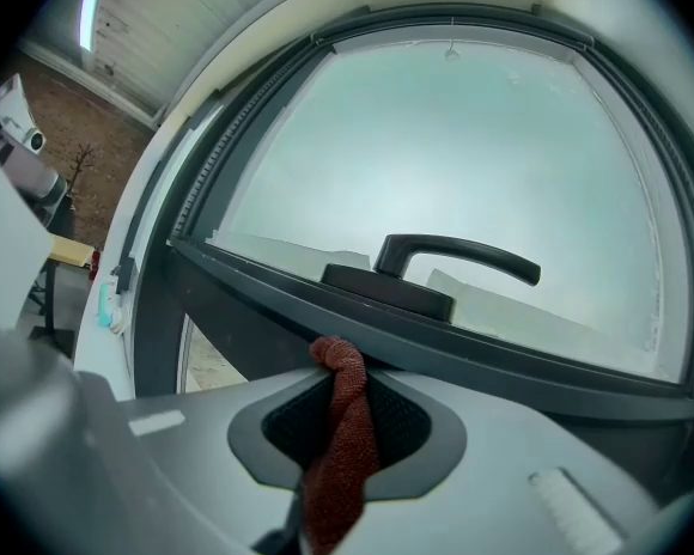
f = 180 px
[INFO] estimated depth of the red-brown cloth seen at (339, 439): 8 centimeters.
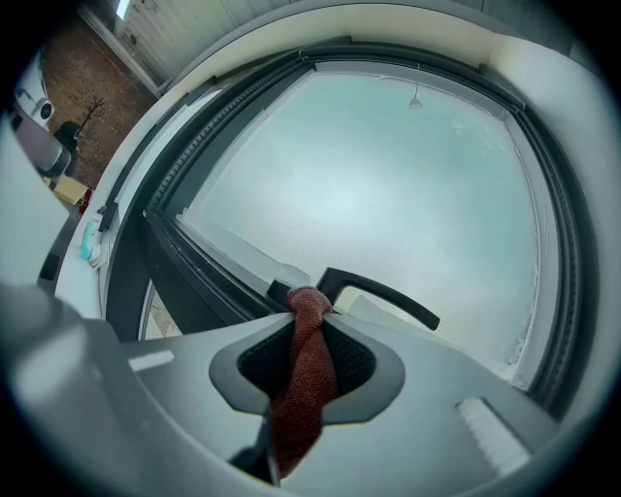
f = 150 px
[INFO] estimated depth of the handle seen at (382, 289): 13 centimeters.
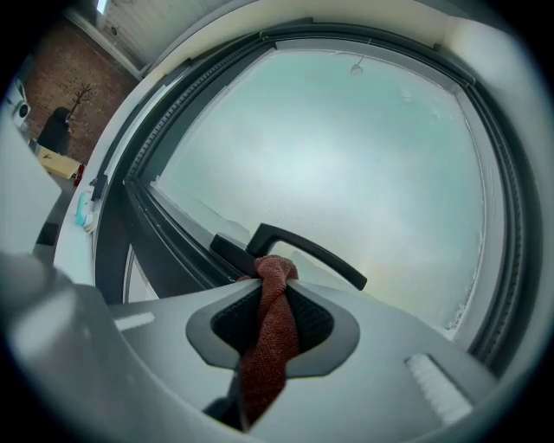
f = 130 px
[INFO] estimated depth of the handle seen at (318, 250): 12 centimeters.
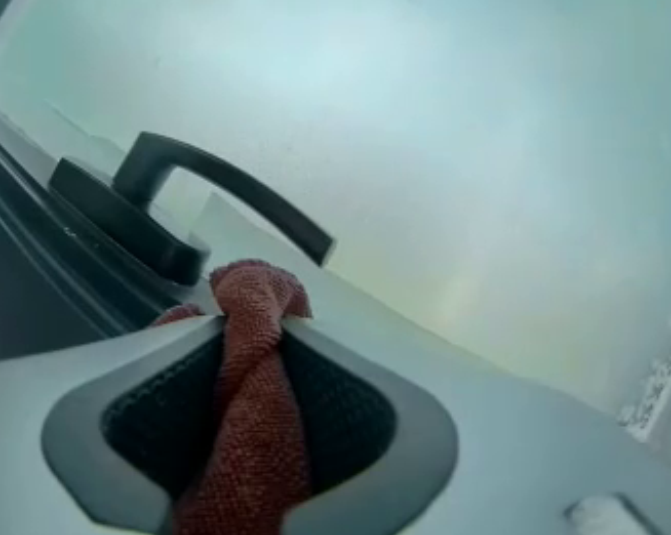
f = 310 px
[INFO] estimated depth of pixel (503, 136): 17 centimeters.
